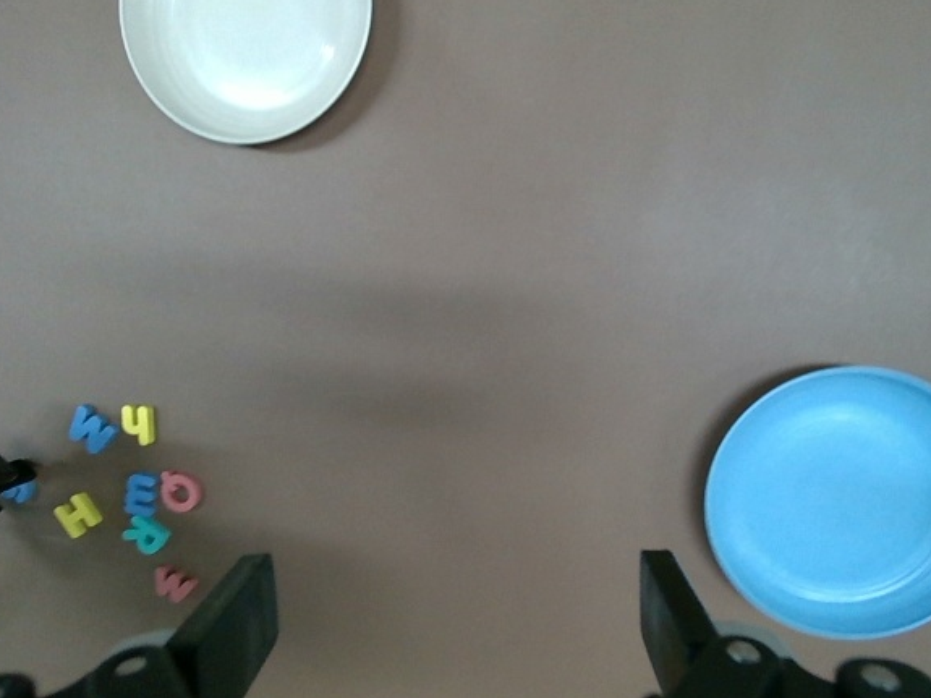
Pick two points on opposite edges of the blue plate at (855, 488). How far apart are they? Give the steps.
Physical span ≈ 19.6 cm
Opposite edges: (855, 366), (855, 637)
Span in pixels = 637 - 366 = 271 px
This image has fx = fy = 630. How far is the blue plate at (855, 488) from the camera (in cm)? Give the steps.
Distance = focal length × physical span / span in pixels = 630 × 19.6 / 271 = 45.6 cm
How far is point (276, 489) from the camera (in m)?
0.521
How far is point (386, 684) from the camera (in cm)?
52.6
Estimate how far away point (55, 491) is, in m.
0.549
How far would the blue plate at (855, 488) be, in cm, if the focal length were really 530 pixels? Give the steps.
Distance = focal length × physical span / span in pixels = 530 × 19.6 / 271 = 38.3 cm
